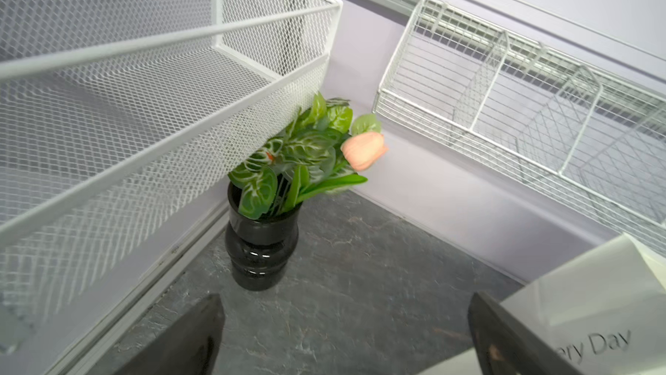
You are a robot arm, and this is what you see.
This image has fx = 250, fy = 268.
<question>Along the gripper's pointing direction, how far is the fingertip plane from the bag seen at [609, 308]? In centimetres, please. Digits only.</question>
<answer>11.8</answer>
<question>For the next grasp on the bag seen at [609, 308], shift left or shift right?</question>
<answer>right</answer>
